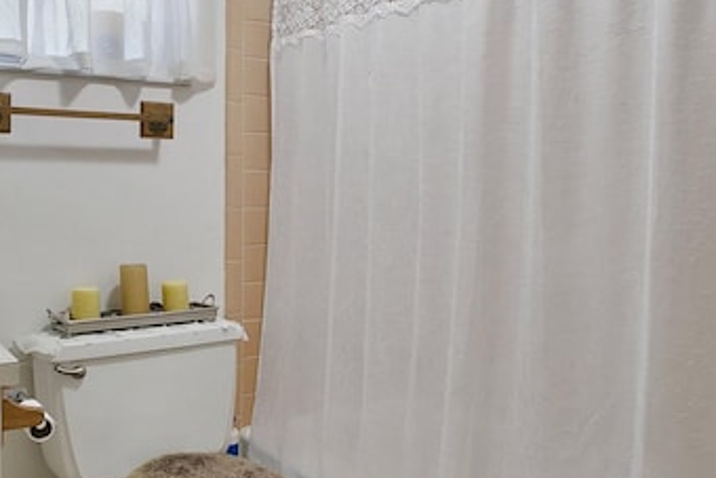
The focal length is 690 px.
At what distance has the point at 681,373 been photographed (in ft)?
3.80

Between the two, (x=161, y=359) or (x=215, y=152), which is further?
(x=215, y=152)

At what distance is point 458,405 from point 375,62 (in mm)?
809

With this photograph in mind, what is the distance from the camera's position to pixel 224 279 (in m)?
2.05

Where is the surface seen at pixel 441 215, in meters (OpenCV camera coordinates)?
(0.17, -0.05, 1.54)

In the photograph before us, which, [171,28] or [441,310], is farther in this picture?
[171,28]

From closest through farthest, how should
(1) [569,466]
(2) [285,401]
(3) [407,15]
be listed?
(1) [569,466] → (3) [407,15] → (2) [285,401]

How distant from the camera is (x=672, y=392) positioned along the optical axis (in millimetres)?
1167

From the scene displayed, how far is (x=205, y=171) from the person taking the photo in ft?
6.52

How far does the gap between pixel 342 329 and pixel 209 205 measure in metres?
0.55

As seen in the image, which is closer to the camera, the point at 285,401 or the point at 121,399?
the point at 121,399

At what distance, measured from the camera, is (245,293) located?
6.89 feet

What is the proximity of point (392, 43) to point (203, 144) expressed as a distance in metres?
0.65

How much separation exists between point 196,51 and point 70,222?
23.5 inches

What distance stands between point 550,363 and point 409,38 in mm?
767

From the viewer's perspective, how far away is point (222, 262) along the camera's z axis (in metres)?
2.04

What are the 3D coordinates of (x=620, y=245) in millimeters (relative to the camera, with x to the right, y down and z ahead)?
(426, 7, 1250)

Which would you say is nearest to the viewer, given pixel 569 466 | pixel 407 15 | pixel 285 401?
pixel 569 466

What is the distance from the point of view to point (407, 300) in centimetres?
163

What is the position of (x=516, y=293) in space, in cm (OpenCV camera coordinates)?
(29, 10, 140)

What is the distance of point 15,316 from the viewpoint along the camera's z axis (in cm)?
166

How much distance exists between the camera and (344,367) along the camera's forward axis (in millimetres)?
1793

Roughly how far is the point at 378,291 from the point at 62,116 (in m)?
0.92
